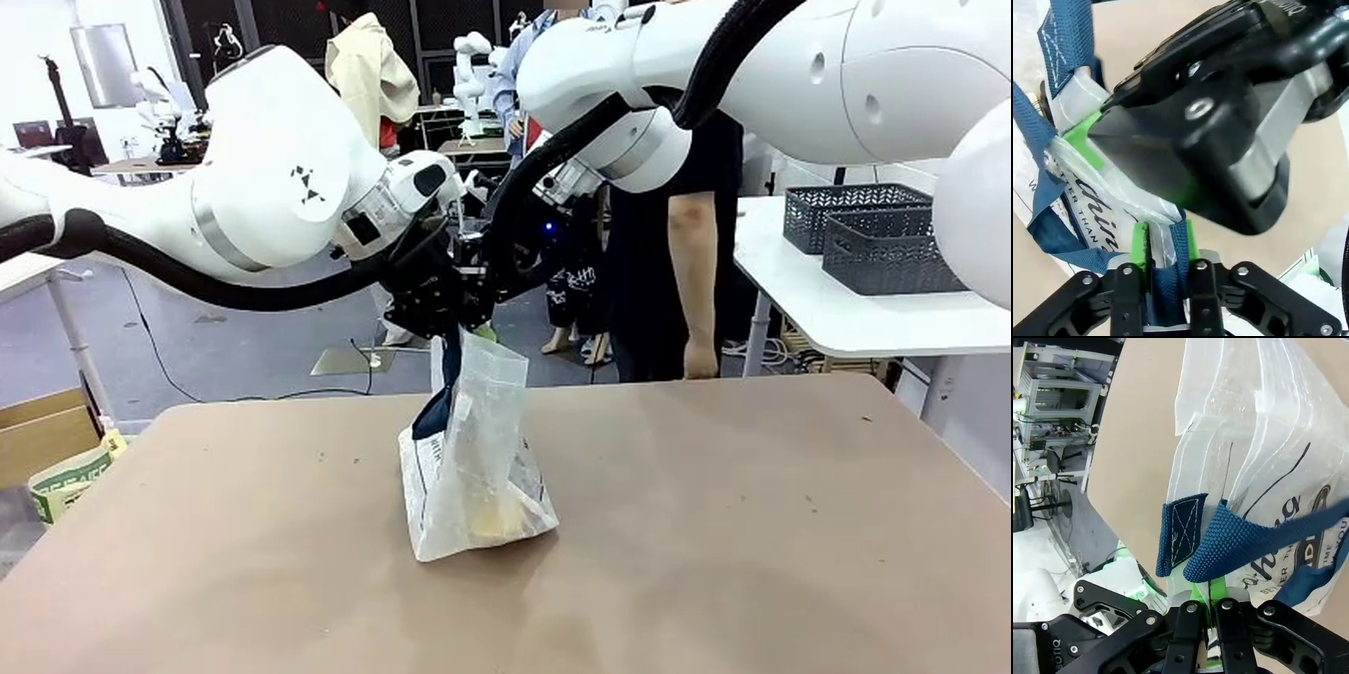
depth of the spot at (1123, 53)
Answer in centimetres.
38.0 centimetres
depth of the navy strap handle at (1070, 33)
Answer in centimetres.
9.2 centimetres
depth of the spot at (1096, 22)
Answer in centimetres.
36.4 centimetres
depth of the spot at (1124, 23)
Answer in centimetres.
38.1 centimetres
